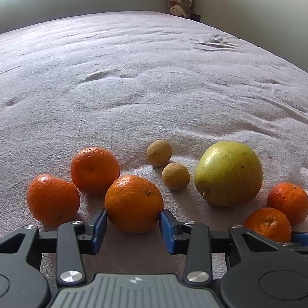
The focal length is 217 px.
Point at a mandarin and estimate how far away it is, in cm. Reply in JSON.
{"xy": [133, 203], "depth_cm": 14.1}
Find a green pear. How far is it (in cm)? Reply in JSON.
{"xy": [228, 173], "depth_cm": 16.2}
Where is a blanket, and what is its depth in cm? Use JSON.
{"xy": [134, 85], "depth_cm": 35.1}
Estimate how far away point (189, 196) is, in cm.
19.7
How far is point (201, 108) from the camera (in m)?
0.30
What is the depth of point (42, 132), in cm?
26.8
